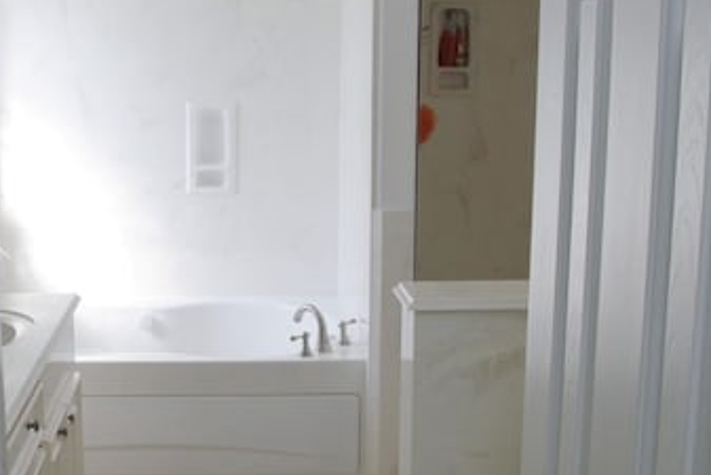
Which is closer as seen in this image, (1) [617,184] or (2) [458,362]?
(1) [617,184]

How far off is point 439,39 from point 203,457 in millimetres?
1780

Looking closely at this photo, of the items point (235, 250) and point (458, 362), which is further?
point (235, 250)

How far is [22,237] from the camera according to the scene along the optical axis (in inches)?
168

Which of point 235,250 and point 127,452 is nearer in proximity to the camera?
point 127,452

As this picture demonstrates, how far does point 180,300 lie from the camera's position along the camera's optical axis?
4309 millimetres

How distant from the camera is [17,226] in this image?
427cm

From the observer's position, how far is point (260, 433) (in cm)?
358

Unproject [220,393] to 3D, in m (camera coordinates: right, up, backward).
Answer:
(-0.46, -0.53, -3.53)

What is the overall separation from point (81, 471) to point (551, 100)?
7.44 ft

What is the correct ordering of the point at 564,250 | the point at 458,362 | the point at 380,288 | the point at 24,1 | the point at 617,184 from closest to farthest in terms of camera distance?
the point at 617,184 < the point at 564,250 < the point at 458,362 < the point at 380,288 < the point at 24,1

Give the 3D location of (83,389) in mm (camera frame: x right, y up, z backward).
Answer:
(-917, -513, -3485)

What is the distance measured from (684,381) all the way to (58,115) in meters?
3.77

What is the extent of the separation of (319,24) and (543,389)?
10.7 feet

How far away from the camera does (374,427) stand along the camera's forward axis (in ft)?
11.6

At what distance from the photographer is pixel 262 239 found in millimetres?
4394

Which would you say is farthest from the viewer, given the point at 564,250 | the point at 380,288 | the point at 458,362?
the point at 380,288

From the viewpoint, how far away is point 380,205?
338cm

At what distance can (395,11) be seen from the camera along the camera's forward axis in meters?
3.28

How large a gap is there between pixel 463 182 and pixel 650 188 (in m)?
3.29

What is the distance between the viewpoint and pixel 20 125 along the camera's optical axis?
167 inches

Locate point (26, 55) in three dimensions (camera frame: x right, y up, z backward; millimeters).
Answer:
(-1336, 739, -4197)

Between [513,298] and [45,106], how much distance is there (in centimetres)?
283
